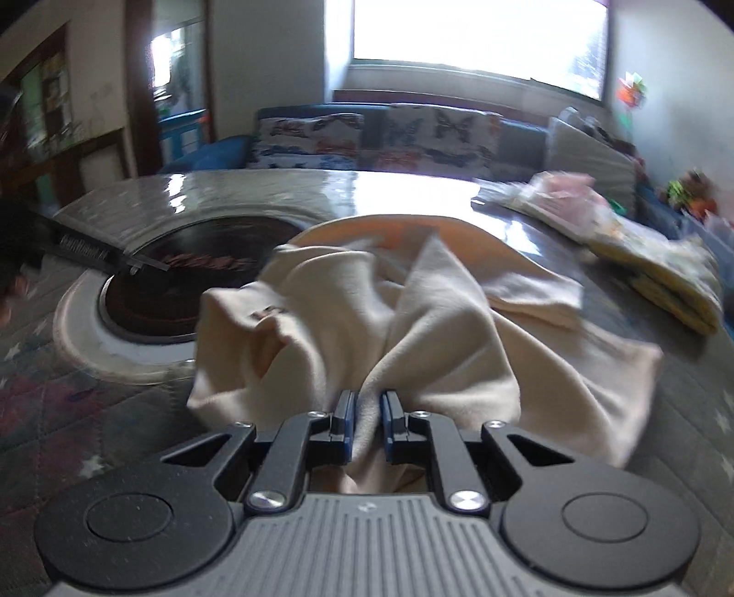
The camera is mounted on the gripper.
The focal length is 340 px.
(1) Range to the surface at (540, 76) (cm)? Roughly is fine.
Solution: 192 centimeters.
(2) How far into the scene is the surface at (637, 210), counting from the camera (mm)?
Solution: That's 1394 millimeters.
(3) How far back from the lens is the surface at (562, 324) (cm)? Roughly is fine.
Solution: About 23 centimeters.
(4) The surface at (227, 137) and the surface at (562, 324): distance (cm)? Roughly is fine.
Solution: 211 centimeters
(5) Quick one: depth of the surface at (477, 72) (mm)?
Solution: That's 1962 millimeters.
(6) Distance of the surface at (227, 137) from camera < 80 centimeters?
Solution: No
